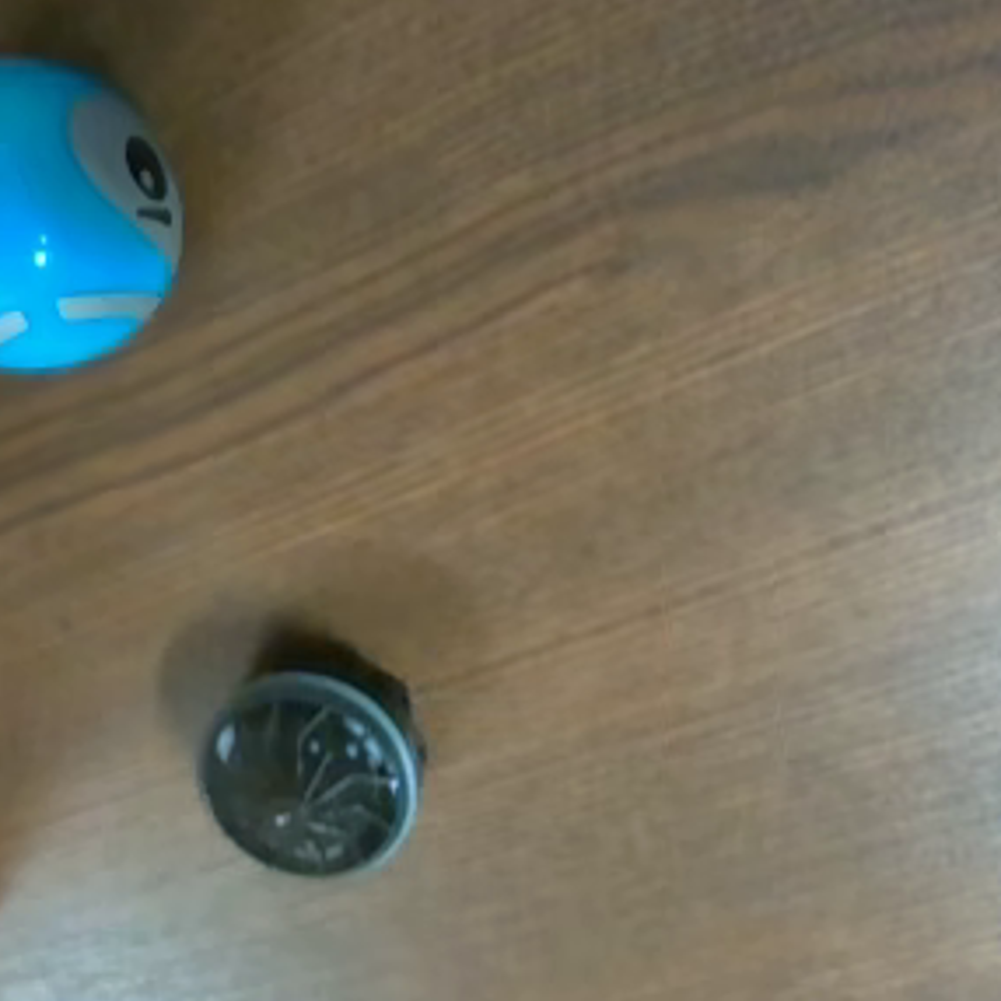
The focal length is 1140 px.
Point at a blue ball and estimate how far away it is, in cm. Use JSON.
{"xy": [22, 194], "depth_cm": 20.2}
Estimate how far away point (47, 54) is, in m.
0.25
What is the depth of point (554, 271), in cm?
24.4
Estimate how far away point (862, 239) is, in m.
0.23
